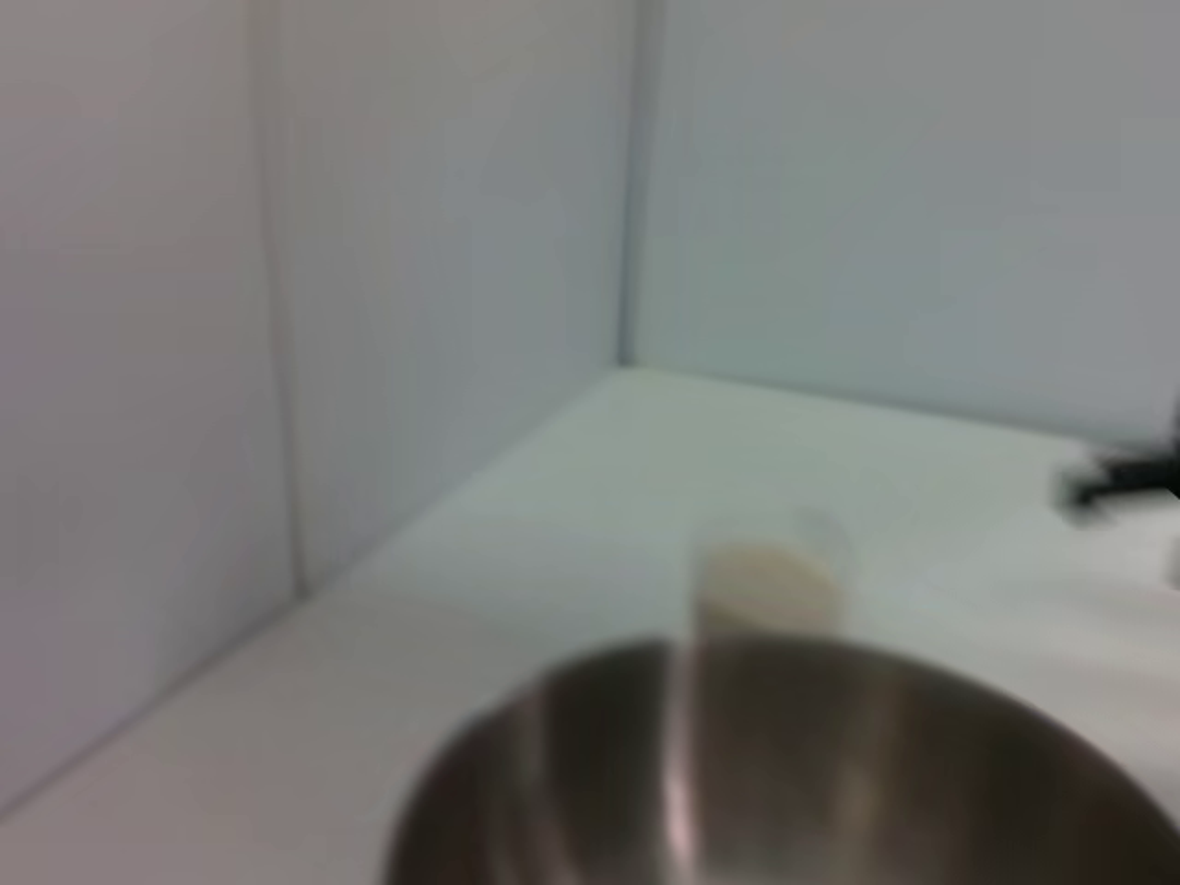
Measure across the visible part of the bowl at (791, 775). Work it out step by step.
True size: about 20.0 cm
Edge pixels: (437, 757), (1105, 757)
Size in the image = 1105 - 437 = 668 px
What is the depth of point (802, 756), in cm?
39.9
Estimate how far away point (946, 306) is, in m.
0.775
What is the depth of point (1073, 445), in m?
0.753
